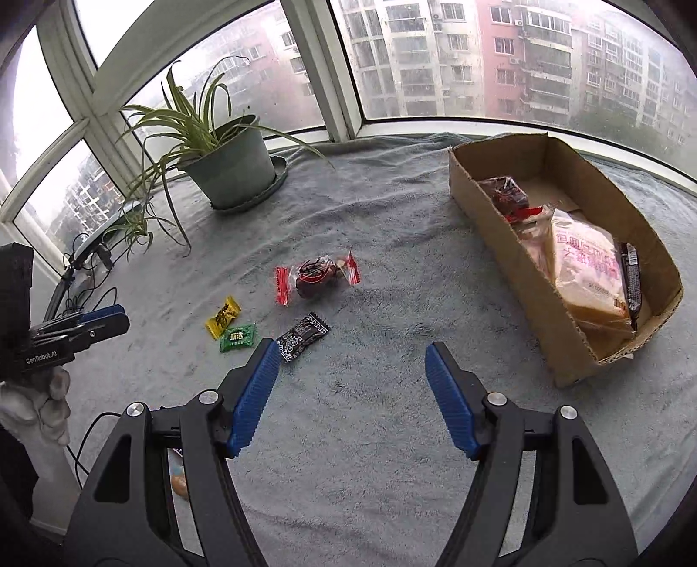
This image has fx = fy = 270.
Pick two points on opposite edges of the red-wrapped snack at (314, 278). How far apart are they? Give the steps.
Physical size ≈ 8.1 cm
Endpoints: (276, 287), (358, 268)
Apparent size = √((358 − 276)² + (287 − 268)²) = 84 px
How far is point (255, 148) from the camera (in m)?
0.348
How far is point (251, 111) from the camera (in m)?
0.456
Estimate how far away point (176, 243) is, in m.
0.402
